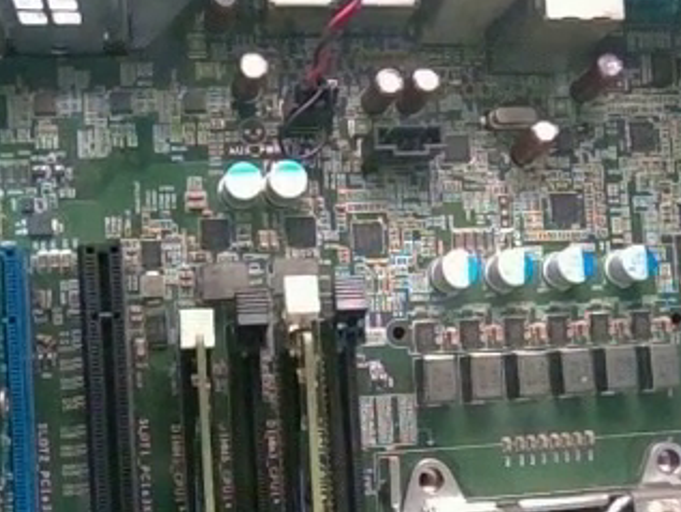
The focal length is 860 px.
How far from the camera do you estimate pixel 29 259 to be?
17.3cm

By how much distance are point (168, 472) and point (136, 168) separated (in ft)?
0.212

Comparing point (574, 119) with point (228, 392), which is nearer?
point (228, 392)

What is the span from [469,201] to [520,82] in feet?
0.100

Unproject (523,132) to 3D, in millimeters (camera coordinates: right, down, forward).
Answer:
(40, -27, 195)

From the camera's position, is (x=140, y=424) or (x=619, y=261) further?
(x=619, y=261)

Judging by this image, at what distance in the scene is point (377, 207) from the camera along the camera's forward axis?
0.191m

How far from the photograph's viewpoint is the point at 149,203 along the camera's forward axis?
181 mm

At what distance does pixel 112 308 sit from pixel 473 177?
0.085m

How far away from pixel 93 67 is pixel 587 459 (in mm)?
138

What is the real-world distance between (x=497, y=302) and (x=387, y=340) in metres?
0.027

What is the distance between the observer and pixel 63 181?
17.8 cm

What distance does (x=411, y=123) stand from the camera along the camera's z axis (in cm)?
19.6

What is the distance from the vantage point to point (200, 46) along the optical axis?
0.189m

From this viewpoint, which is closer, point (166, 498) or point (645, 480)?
point (166, 498)

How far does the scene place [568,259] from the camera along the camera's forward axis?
0.191 metres

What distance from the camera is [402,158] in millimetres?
186

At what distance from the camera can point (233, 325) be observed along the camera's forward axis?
0.176m

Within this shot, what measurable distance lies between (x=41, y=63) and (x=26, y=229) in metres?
0.036

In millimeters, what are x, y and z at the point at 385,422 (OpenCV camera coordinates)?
(10, 36, 184)

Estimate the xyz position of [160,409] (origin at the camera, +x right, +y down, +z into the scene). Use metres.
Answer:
(-0.038, 0.032, 0.174)
